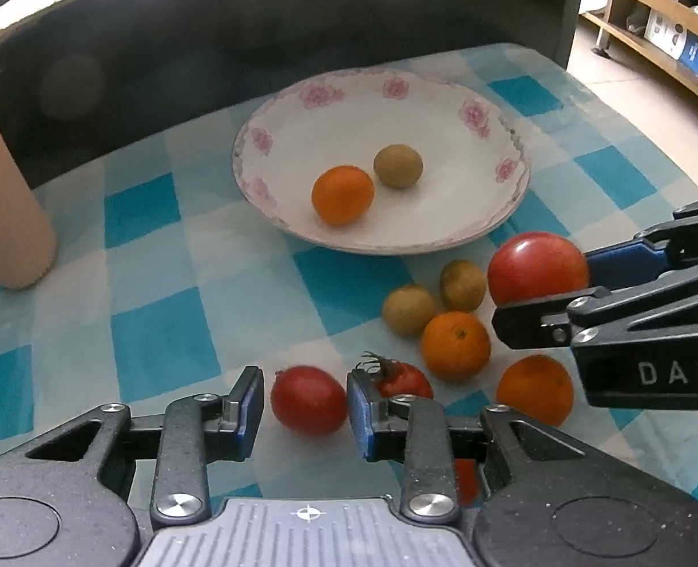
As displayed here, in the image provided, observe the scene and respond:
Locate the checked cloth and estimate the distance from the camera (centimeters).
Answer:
(161, 334), 21.1 centimeters

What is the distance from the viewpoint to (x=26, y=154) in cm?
26.1

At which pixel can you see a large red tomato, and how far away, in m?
(536,267), 0.157 m

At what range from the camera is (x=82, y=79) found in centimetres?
24.2

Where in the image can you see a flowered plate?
[424, 123]

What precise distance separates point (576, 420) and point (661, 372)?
0.366ft

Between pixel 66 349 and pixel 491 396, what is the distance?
0.228 m

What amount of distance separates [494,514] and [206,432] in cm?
7.1

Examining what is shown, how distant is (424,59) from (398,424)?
35.4cm

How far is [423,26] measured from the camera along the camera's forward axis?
333 millimetres

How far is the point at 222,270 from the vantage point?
0.774ft

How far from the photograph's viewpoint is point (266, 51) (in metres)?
0.297

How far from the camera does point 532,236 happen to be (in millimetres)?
166

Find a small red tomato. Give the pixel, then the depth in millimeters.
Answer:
[309, 400], 152 millimeters

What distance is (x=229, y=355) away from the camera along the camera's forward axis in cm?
20.5

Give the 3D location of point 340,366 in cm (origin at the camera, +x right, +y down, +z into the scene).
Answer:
(-0.4, 4.0, 20.3)

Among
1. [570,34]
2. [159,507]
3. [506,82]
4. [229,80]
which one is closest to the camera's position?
[159,507]

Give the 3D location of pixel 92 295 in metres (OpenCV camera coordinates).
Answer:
(-0.154, 0.008, 0.225)

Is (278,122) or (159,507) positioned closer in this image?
(159,507)

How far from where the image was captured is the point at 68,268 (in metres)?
0.237

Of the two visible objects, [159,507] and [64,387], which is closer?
[159,507]
